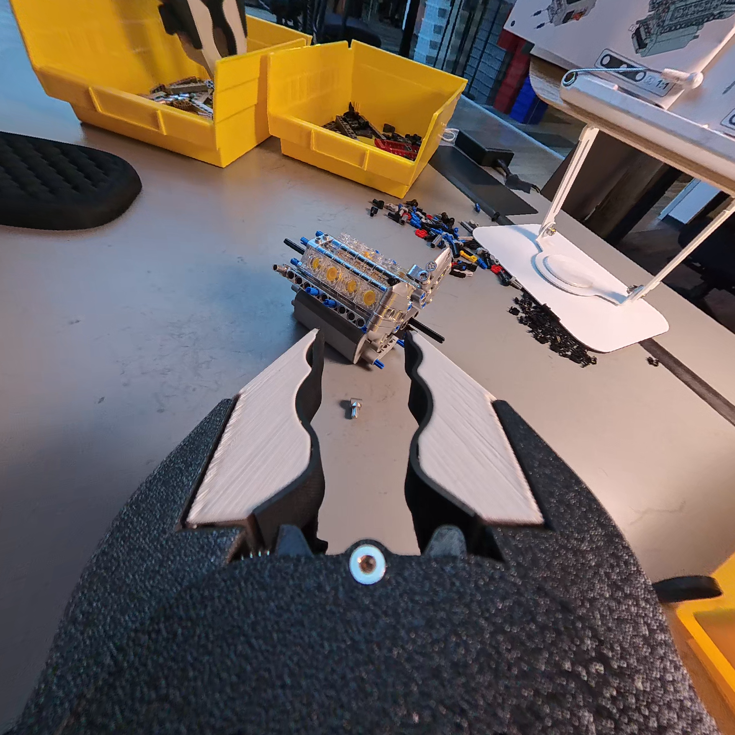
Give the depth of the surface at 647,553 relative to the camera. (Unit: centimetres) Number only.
19.9
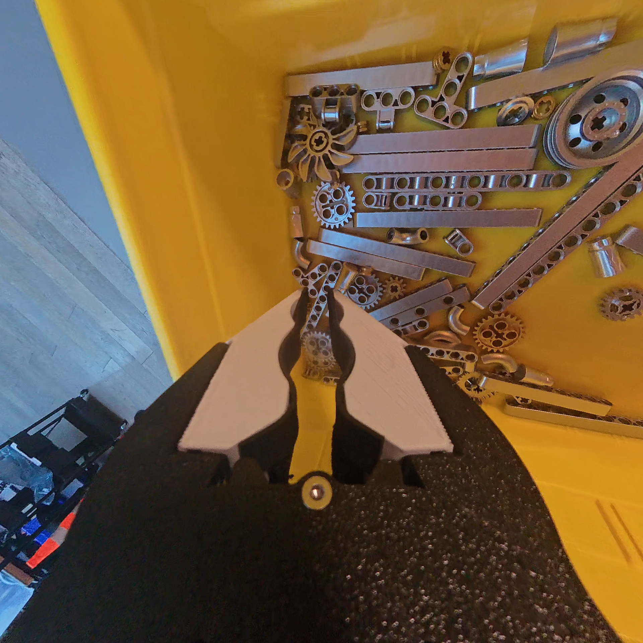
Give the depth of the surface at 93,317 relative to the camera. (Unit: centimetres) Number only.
146.8
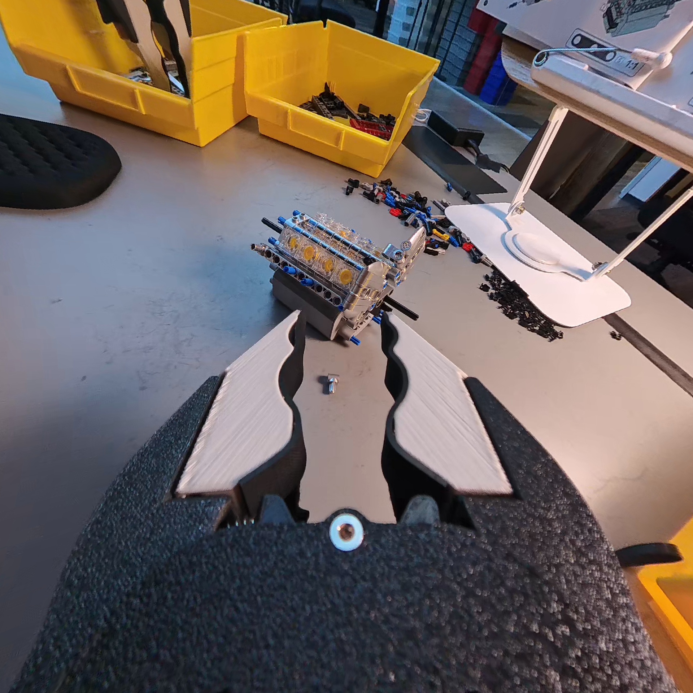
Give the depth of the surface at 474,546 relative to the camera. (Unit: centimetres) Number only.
5.0
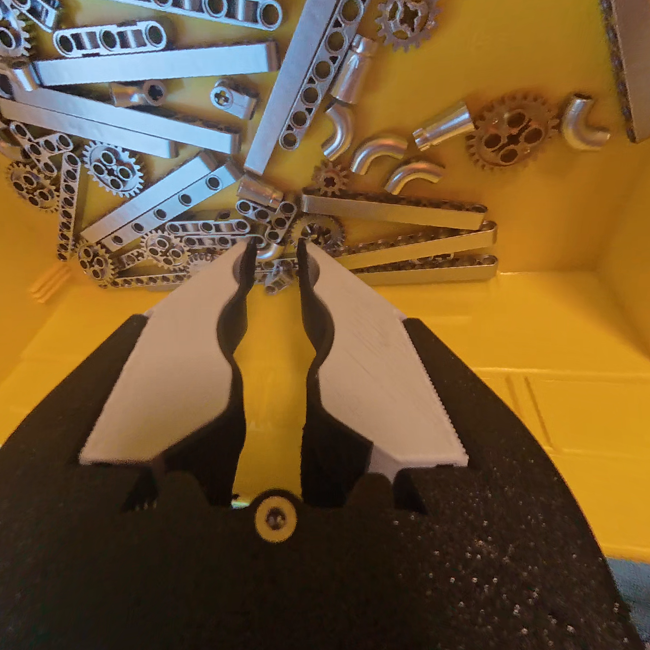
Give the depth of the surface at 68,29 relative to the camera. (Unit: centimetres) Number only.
9.8
